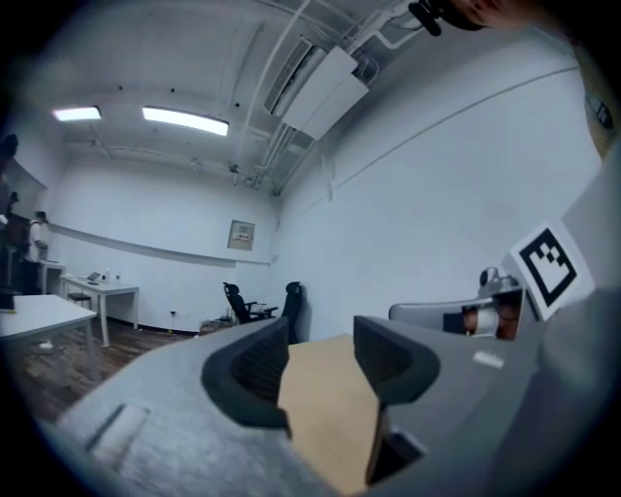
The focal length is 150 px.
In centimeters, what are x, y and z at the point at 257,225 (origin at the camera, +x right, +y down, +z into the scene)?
(-108.1, -40.8, 268.5)

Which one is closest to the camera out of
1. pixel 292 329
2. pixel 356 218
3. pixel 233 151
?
pixel 356 218

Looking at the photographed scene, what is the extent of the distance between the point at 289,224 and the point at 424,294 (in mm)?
2042

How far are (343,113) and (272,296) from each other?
9.099ft

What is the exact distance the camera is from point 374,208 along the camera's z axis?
1.023 metres

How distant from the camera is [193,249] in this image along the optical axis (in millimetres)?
2044

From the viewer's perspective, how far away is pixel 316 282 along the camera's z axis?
1490 millimetres

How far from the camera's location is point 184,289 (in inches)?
75.99

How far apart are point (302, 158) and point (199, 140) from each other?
170.6 cm

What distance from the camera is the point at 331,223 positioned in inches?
56.55

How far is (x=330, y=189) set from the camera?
1.512 meters

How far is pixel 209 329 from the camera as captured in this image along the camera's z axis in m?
1.812

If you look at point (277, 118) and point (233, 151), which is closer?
point (277, 118)

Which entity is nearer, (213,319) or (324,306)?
(324,306)

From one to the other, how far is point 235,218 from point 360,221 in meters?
2.284

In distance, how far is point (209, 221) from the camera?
222.6 centimetres

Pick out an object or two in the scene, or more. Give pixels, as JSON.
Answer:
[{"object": "tabletop", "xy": [194, 447]}]

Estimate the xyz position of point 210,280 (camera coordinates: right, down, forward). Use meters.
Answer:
(-1.786, 0.569, 2.180)
